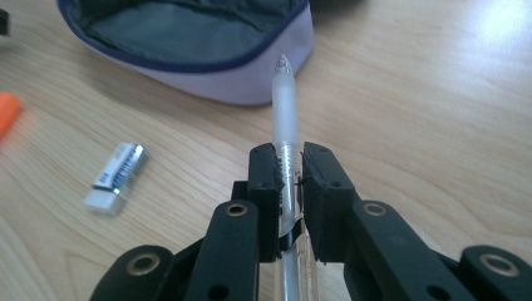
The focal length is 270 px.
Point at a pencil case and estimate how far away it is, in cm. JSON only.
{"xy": [206, 45], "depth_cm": 23.2}
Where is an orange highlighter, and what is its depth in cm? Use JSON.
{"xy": [14, 105], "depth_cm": 21.3}
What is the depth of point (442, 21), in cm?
22.8
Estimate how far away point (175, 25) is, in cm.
25.9
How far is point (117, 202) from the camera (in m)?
0.153
